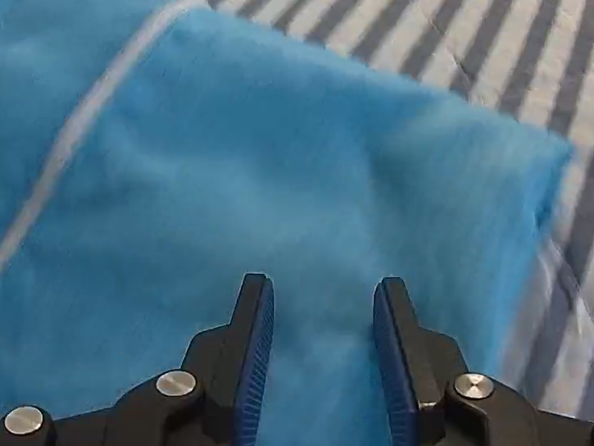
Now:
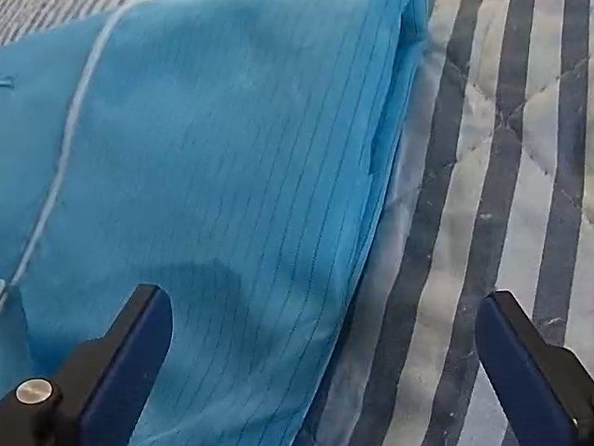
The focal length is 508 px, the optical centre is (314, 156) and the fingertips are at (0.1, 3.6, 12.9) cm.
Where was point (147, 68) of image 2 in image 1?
[205, 119]
